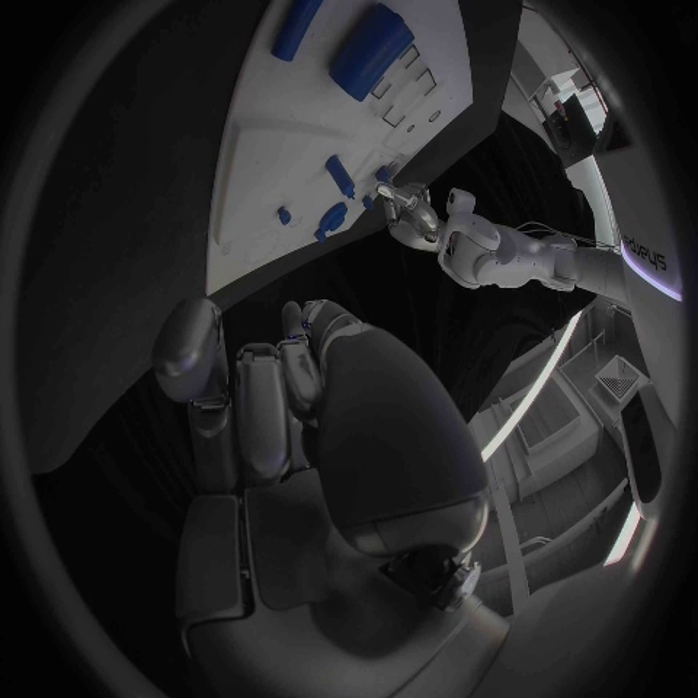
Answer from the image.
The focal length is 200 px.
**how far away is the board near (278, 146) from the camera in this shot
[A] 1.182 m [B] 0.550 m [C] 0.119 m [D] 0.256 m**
C

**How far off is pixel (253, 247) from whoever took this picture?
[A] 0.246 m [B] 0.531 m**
A

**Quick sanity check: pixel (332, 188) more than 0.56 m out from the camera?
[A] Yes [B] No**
B

